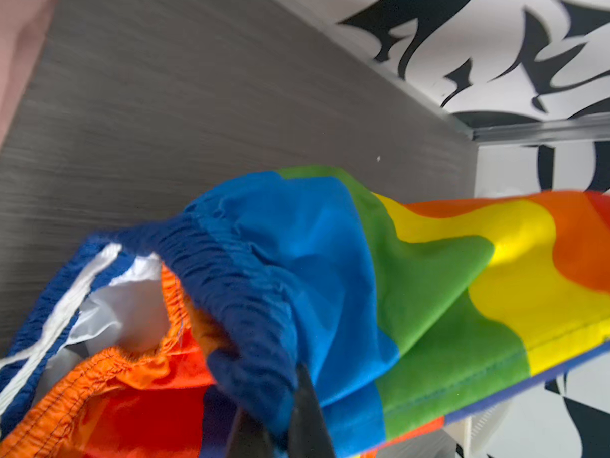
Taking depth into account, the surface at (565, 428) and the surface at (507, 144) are 517 millimeters apart.
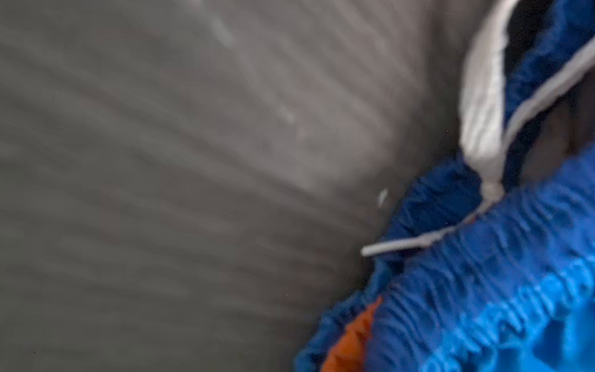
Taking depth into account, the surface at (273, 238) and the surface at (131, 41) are 35 millimeters apart.
